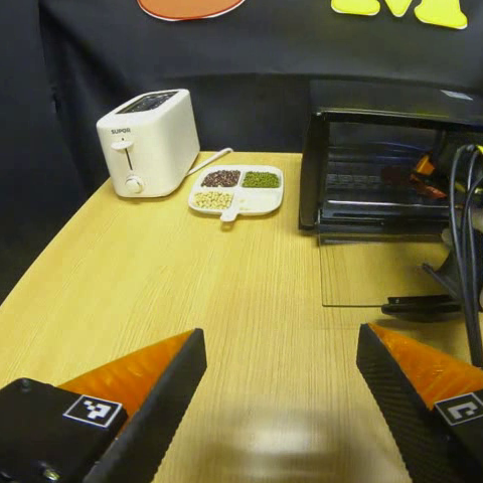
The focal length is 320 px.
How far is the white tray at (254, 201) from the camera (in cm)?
52.0
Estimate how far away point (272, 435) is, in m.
0.20
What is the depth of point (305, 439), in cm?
20.1
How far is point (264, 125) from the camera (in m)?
0.68
